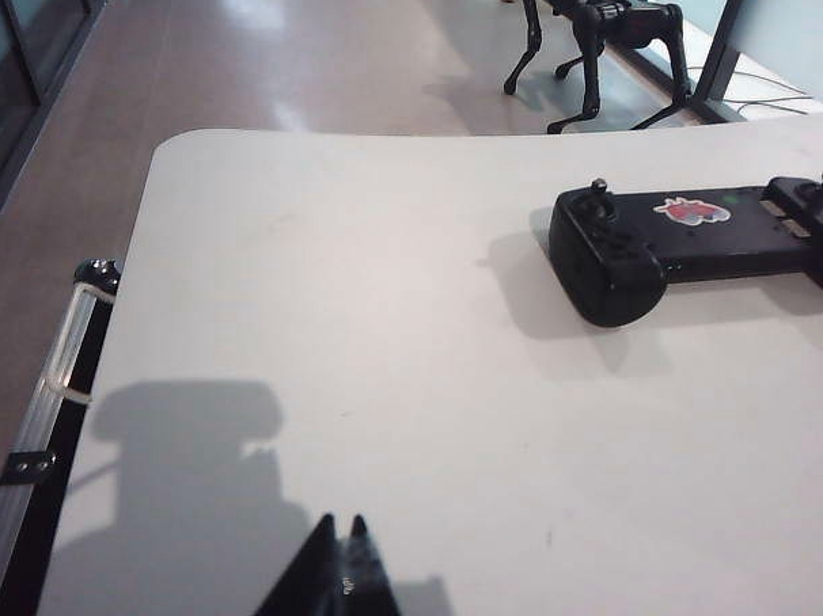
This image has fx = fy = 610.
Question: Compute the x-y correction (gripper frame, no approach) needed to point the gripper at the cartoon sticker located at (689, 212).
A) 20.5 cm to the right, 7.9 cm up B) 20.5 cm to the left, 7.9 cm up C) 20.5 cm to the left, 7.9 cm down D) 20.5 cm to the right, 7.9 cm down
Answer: D

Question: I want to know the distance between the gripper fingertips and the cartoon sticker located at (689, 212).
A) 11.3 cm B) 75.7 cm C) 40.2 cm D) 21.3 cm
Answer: C

